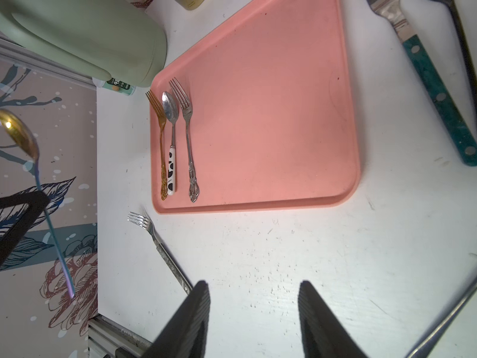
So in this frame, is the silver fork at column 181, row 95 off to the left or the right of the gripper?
left
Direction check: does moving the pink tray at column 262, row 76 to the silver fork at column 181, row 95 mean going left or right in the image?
left
